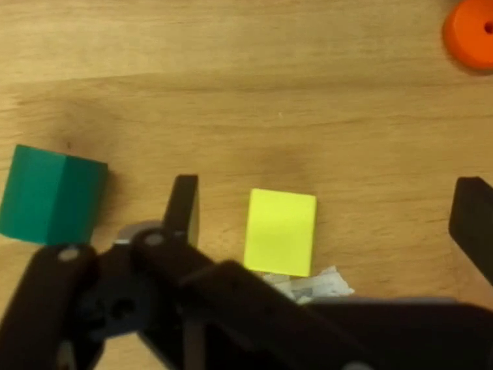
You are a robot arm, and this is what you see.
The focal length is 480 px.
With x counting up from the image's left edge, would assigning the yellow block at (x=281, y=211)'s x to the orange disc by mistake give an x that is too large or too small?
too small
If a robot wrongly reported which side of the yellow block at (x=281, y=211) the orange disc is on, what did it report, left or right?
left
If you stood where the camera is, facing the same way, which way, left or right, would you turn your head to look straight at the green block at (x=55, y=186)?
left
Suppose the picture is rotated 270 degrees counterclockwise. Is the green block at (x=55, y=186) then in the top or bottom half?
top
